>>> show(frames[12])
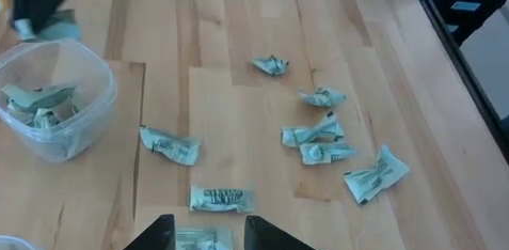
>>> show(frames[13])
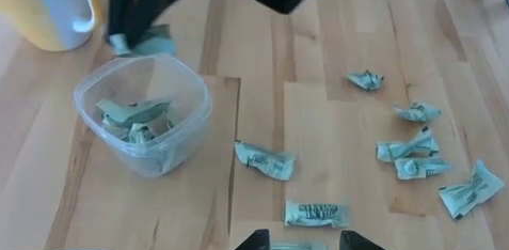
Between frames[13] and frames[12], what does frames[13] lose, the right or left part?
Right
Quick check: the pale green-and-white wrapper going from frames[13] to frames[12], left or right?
Left
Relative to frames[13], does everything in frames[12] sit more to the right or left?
Left
